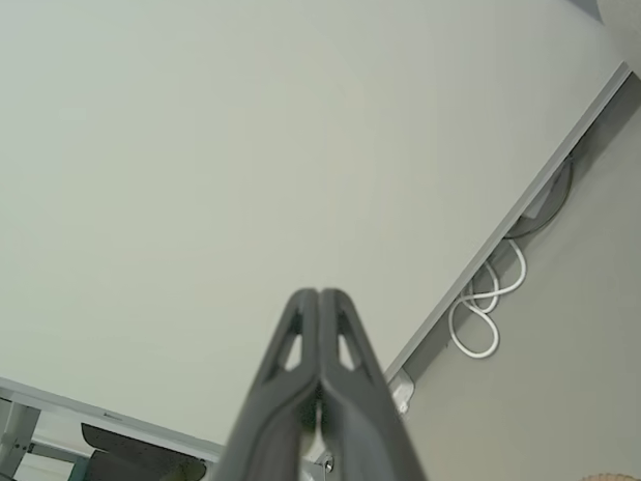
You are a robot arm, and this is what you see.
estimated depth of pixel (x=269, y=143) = 71 centimetres
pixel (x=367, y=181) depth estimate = 75 centimetres
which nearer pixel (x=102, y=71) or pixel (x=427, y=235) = pixel (x=102, y=71)
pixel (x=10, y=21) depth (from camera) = 62 centimetres
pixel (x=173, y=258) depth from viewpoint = 79 centimetres
